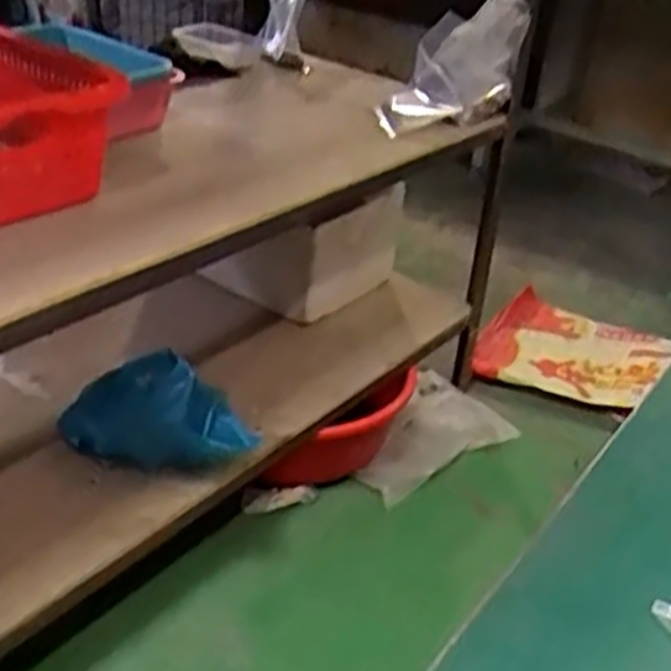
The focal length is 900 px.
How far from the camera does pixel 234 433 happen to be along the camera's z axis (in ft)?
3.88

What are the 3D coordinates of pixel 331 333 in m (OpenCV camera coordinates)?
(-0.006, -0.004, 1.538)

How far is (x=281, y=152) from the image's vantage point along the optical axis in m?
1.29

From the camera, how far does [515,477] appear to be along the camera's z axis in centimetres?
153.8

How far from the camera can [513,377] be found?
1792mm

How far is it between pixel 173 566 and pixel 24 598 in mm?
347

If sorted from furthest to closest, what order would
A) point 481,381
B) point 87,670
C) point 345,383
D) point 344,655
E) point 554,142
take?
point 554,142
point 481,381
point 345,383
point 344,655
point 87,670

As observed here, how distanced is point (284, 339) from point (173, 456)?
0.40m

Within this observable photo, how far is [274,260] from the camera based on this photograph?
160.3 centimetres

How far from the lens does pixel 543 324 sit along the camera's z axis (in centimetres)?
193.5

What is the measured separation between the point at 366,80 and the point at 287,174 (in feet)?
1.26

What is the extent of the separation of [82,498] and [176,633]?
0.25 m

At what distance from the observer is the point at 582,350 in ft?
5.96

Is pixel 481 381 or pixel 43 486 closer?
pixel 43 486

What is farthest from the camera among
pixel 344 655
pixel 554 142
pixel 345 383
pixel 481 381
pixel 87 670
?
pixel 554 142

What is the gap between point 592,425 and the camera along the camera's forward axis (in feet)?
5.36

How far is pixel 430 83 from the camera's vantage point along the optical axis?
145.0 cm

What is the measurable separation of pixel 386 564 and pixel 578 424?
0.47 m

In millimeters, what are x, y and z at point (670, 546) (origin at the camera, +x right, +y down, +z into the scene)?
(174, 110, 469)

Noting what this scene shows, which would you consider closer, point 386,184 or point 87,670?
point 87,670

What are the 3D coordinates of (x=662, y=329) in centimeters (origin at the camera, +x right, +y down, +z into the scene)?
(66.8, -1.2, 185.0)

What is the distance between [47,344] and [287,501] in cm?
46.3

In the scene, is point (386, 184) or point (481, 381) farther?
point (481, 381)
